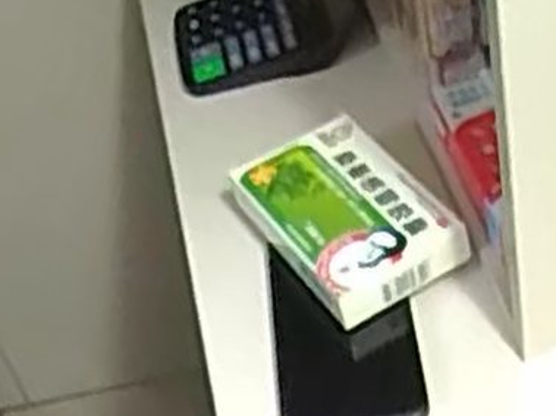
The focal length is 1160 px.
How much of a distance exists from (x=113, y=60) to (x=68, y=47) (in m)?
0.041

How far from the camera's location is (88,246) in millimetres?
1234

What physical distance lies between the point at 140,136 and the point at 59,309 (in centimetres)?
24.7

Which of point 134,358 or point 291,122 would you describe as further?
point 134,358

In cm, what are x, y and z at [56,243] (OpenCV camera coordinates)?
(-22.0, 3.7, 123.6)

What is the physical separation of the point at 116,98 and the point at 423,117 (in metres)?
0.403

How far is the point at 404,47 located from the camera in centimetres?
80.7

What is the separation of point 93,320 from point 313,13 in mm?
533

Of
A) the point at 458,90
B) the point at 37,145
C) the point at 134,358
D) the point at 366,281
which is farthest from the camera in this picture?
the point at 134,358

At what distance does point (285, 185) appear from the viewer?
0.707 meters

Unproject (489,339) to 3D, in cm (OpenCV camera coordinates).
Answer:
(11.7, 7.3, 63.6)

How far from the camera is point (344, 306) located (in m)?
0.640

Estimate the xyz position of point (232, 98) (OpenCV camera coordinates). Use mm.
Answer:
(-32, -81, 879)

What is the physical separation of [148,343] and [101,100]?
11.60 inches

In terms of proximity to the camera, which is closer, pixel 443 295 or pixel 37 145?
pixel 443 295

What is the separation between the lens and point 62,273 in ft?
4.109

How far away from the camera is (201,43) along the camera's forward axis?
0.866 meters

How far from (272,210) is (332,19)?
213 mm

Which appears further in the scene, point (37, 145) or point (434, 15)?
point (37, 145)

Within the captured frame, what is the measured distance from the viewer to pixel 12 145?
1173mm

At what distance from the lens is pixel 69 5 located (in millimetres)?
1044

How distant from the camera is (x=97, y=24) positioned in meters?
1.050

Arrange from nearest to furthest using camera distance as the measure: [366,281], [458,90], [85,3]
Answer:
[366,281]
[458,90]
[85,3]
